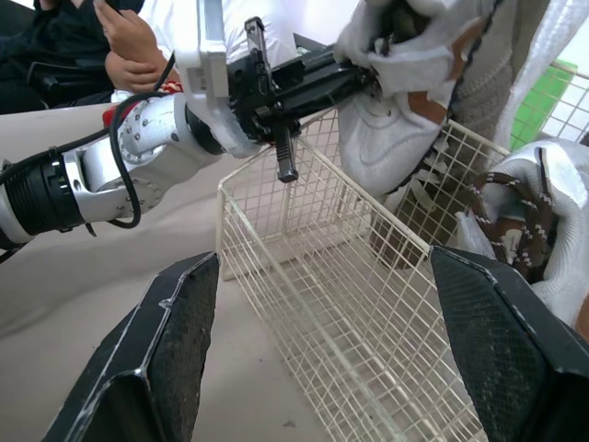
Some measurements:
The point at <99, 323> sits 28.2 cm from the camera.
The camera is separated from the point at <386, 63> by 18.4 cm.
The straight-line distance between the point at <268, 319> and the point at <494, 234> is 20.1 cm.
